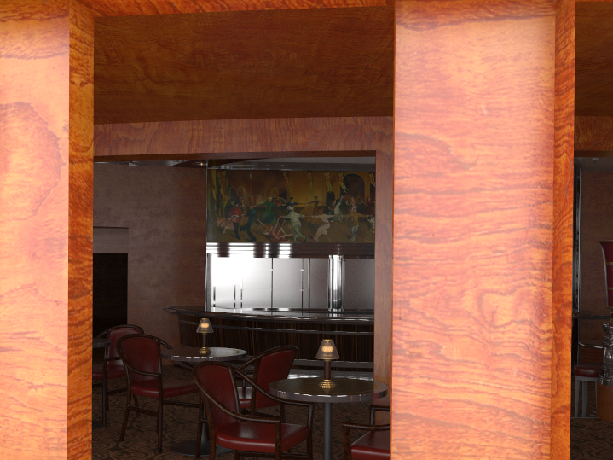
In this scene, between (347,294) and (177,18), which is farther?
(347,294)

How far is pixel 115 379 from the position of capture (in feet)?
37.9

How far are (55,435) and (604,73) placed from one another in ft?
9.30

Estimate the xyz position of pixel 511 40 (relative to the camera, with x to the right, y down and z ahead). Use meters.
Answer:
(0.54, -0.49, 2.03)

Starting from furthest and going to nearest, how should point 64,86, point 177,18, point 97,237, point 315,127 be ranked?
point 97,237, point 315,127, point 177,18, point 64,86

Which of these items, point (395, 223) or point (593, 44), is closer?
point (395, 223)

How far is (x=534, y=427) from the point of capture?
1.98 meters

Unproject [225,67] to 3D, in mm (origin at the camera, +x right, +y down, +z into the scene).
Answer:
(-366, -727, 3442)

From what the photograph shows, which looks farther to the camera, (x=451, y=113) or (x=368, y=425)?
(x=368, y=425)

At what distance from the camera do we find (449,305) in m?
2.01

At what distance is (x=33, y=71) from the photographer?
2163 mm

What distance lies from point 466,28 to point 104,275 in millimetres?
25119

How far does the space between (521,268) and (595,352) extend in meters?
13.1

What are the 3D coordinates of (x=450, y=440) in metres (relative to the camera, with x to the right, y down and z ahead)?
(0.38, 0.56, 1.99)

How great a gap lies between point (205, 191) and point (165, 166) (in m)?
0.83

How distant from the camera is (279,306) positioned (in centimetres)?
1405

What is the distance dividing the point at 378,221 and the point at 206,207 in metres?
9.55

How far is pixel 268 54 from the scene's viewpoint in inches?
127

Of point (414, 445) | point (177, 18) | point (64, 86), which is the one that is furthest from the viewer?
point (177, 18)

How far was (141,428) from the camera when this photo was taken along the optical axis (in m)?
6.19

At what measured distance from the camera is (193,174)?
13689mm

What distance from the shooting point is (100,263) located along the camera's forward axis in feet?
84.9

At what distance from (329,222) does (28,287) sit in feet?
39.2
